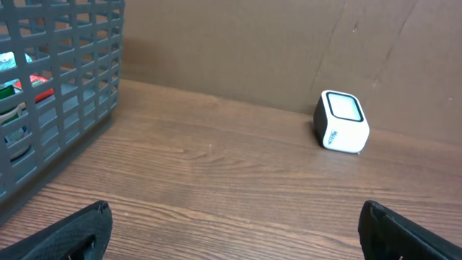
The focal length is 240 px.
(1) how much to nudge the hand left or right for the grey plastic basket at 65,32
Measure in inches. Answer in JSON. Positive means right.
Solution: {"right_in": -6.8}
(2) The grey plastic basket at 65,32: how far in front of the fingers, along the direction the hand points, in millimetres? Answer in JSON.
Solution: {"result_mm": 189}
